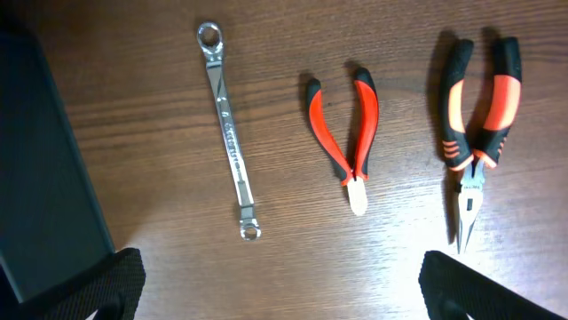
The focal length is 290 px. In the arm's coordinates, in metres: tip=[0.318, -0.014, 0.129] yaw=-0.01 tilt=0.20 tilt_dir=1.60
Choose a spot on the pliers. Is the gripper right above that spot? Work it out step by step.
Pliers: pixel (353, 176)
Where the gripper would land: (283, 162)
Error right in the picture ≈ 0.053 m
Error up in the picture ≈ -0.007 m
Picture right, in the arm's axes = (cos(yaw), sin(yaw)) = (cos(-0.01), sin(-0.01)) = (1.000, -0.010)
Picture up, in the arm's axes = (-sin(yaw), cos(yaw)) = (0.010, 1.000)
Move = error right × picture right + error up × picture up = 0.053 × (1.000, -0.010) + (-0.007) × (0.010, 1.000) = (0.053, -0.008) m
New position = tip + move = (0.318, -0.014) + (0.053, -0.008) = (0.371, -0.022) m
Distance to move = √(0.053² + (-0.008)²) = 0.054 m
Lined up (within 0.02 m)? 0.054 ≥ 0.02, so no
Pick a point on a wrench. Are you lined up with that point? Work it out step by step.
Wrench: pixel (211, 49)
Where the gripper would land: (283, 162)
Error right in the picture ≈ -0.052 m
Error up in the picture ≈ 0.083 m
Picture right, in the arm's axes = (cos(yaw), sin(yaw)) = (cos(-0.01), sin(-0.01)) = (1.000, -0.010)
Picture up, in the arm's axes = (-sin(yaw), cos(yaw)) = (0.010, 1.000)
Move = error right × picture right + error up × picture up = -0.052 × (1.000, -0.010) + 0.083 × (0.010, 1.000) = (-0.051, 0.084) m
New position = tip + move = (0.318, -0.014) + (-0.051, 0.084) = (0.267, 0.070) m
Distance to move = √((-0.051)² + 0.084²) = 0.098 m
Lined up (within 0.02 m)? 0.098 ≥ 0.02, so no
